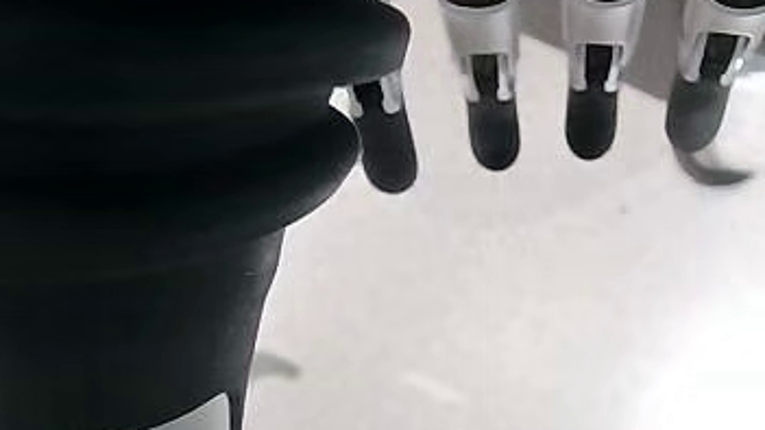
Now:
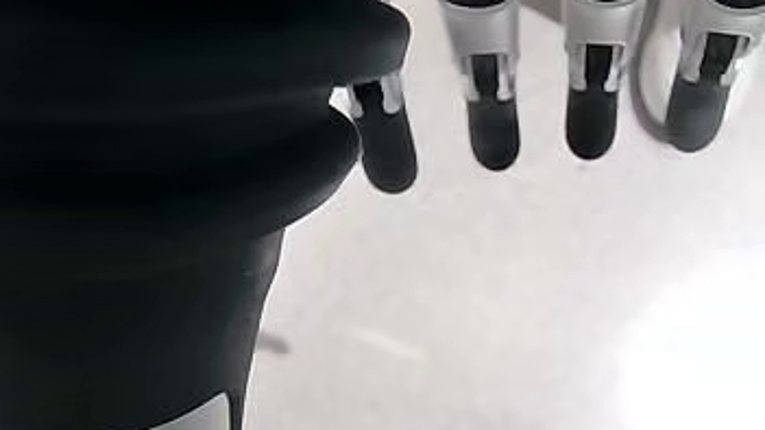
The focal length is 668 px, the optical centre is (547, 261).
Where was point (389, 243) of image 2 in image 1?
[433, 286]
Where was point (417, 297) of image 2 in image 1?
[461, 341]
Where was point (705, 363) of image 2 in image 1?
[753, 409]
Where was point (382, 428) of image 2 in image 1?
out of view
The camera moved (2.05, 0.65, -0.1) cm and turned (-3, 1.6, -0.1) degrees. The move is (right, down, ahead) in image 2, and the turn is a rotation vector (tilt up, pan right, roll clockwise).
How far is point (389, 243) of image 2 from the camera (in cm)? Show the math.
Match in image 1: (433, 286)
Lens distortion: small
Corrected for the turn = (433, 286) rotated by (3, -1.6, 0.1) degrees = (414, 251)
Shift in x = 414 − 389 = 25 px
Pixels from centre = 414 − 547 = -133 px
Depth = (focal length × move right − pixels from centre × move ahead) / shift = (668 × 2.05 − (-133) × (-0.1)) / 25 = (1369.4 − 13.3) / 25 = 1356.1 / 25 = 54.2 cm
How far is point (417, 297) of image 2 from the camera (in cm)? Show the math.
Match in image 1: (461, 341)
Lens distortion: small
Corrected for the turn = (461, 341) rotated by (3, -1.6, 0.1) degrees = (442, 306)
Shift in x = 442 − 417 = 25 px
Pixels from centre = 442 − 547 = -105 px
Depth = (focal length × move right − pixels from centre × move ahead) / shift = (668 × 2.05 − (-105) × (-0.1)) / 25 = (1369.4 − 10.5) / 25 = 1358.9 / 25 = 54.4 cm
